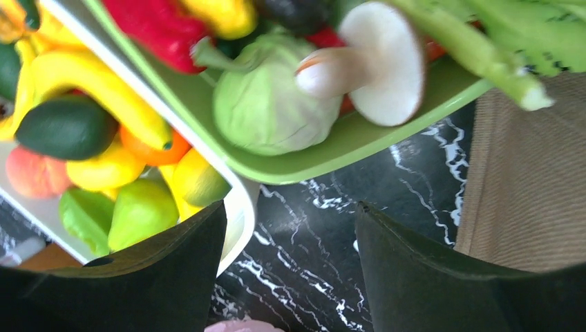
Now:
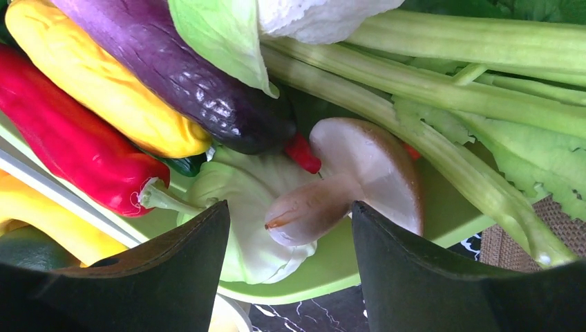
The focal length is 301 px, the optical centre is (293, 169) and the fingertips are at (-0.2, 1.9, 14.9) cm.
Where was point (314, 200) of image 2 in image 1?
[339, 54]
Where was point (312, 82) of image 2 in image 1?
out of view
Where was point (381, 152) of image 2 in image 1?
[398, 25]
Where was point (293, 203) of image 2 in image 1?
[324, 54]
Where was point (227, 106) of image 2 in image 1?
out of view
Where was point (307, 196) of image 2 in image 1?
[334, 51]
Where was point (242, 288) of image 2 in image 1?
[259, 164]
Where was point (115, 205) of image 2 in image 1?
[171, 51]
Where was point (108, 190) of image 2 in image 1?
[169, 37]
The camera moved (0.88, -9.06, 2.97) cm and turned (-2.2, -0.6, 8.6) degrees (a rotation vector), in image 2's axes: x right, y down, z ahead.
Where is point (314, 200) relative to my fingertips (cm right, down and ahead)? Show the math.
In image 1: (339, 54)
Lens distortion: small
With the camera's turn undone = (339, 54) rotated by (2.2, 0.6, -8.6) degrees = (324, 34)
Disparity in y = 34 - 200 = -166 px
Pixels from centre = 34 - 169 = -135 px
Depth = (focal length * move down - pixels from centre * move ahead) / disparity = (301 * (-9.06) - (-135) * 2.97) / (-166) = (-2727.06 - (-400.95)) / (-166) = -2326.11 / (-166) = 14.0 cm
Right of the camera = (x - centre x) * depth / focal length = (314 - 293) * 14.0 / 301 = 1.0 cm
Down from the camera = (y - centre y) * depth / focal length = (200 - 169) * 14.0 / 301 = 1.4 cm
Offset = (right, down, depth) - fingertips = (1.0, 1.4, 14.0) - (-0.2, 1.9, 14.9) = (1.2, -0.5, -0.9) cm
Between the fingers? maybe
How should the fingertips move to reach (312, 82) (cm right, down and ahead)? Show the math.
In image 1: out of view, so can't triangulate
Depth by eye ~ 16.1 cm
Right of the camera = (x - centre x) * depth / focal length = (312 - 293) * 16.1 / 301 = 1.0 cm
Down from the camera = (y - centre y) * depth / focal length = (82 - 169) * 16.1 / 301 = -4.7 cm
Offset = (right, down, depth) - fingertips = (1.0, -4.7, 16.1) - (-0.2, 1.9, 14.9) = (1.2, -6.6, 1.2) cm
Between the fingers? no
